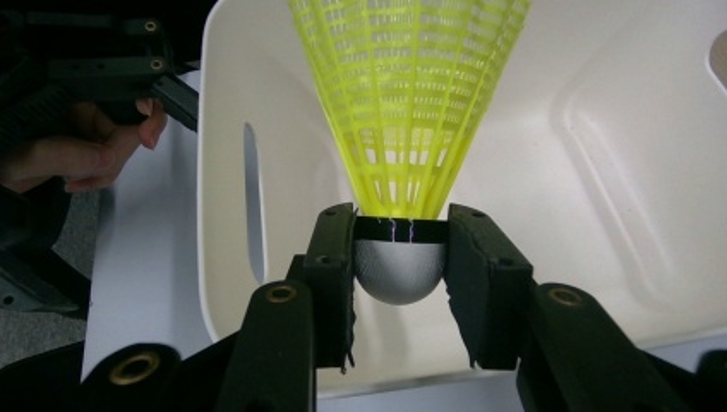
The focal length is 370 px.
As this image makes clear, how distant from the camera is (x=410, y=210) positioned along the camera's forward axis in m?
0.092

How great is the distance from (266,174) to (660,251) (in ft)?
0.827

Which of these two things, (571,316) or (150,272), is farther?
(150,272)

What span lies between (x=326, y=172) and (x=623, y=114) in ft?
0.703

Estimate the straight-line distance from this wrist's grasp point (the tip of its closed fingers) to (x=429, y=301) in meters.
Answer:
0.150

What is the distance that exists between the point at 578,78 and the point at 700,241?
0.132m

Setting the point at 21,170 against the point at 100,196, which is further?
the point at 100,196

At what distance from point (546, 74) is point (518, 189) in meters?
0.085

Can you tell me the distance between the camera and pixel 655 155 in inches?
9.48

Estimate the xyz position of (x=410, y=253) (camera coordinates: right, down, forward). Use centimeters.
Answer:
(1.2, 1.2, 9.1)

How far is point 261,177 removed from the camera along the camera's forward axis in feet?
0.641

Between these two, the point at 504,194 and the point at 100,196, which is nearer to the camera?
the point at 504,194

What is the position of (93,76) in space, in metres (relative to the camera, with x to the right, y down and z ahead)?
(-0.124, -0.059, 0.170)

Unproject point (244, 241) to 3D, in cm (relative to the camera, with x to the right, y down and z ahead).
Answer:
(-4.7, 1.4, 14.9)

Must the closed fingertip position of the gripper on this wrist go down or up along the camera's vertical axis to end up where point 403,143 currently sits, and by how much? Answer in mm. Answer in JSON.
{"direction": "up", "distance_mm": 21}

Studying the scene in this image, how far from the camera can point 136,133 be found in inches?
8.88

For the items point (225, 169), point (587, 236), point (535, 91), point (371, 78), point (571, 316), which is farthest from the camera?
point (535, 91)

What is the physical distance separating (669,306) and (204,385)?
0.898 ft

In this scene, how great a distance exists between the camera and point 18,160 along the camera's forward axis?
0.585 feet

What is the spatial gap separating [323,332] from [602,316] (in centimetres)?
5.0

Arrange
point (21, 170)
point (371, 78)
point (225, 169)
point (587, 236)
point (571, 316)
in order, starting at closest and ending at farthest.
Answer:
point (571, 316) < point (371, 78) < point (225, 169) < point (21, 170) < point (587, 236)

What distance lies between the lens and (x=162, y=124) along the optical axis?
8.62 inches

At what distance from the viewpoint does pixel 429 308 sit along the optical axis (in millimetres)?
245

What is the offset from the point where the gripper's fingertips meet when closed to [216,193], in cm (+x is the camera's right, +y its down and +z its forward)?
(-6.2, -1.1, 2.3)

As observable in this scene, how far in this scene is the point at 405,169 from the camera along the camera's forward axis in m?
0.088

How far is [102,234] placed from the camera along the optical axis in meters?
0.288

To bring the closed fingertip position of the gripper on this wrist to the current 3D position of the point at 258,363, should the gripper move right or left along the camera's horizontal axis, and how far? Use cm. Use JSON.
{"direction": "left", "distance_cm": 2.4}
